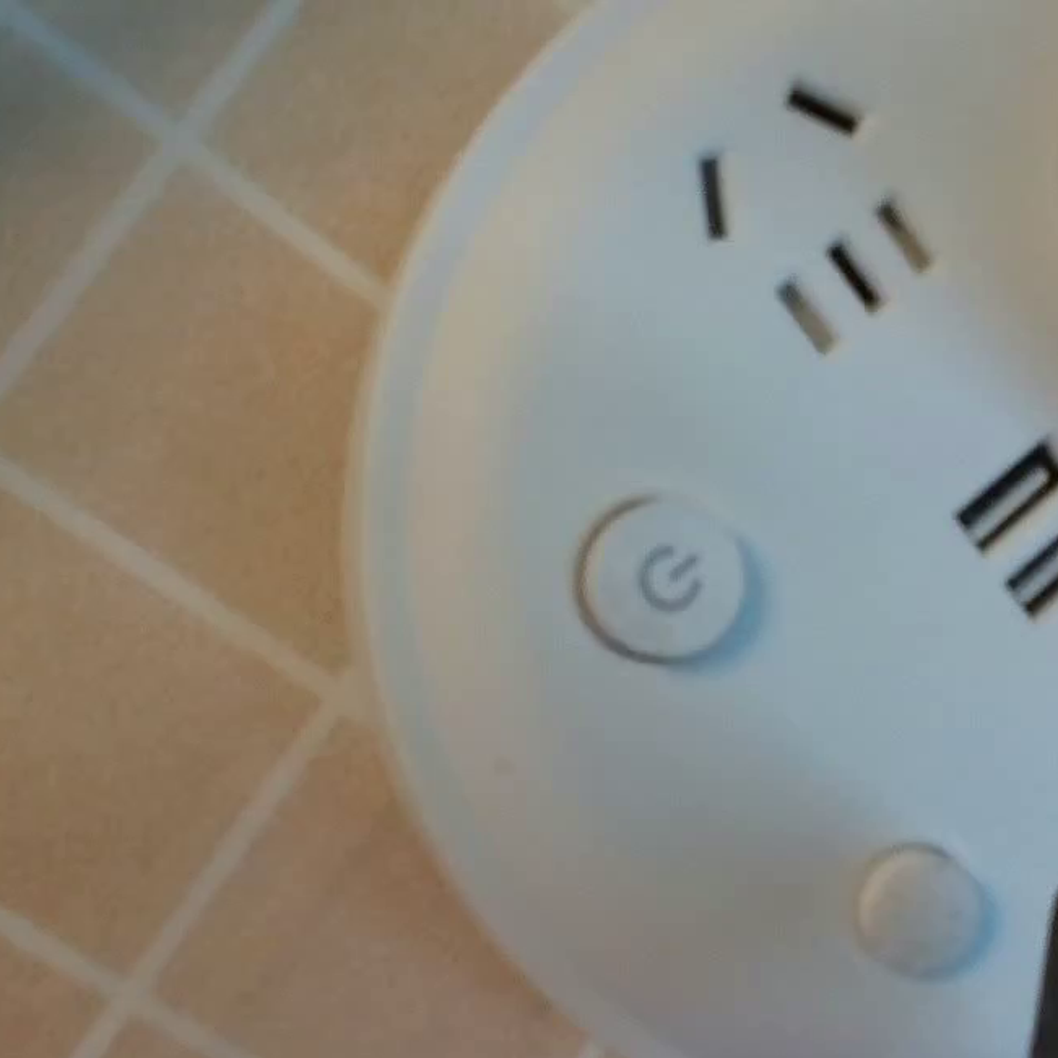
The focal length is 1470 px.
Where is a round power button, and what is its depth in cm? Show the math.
Position in the image: (662, 571)
Edges: (580, 570), (745, 591)
Span in the image = sqrt((745 - 580)^2 + (591 - 570)^2) = 166 px
True span ≈ 1.6 cm
Distance = focal length * true span / span in the image = 1470 * 1.6 / 166 = 14.2 cm
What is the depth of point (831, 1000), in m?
0.143
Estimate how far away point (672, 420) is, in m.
0.136
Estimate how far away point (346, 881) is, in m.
0.161
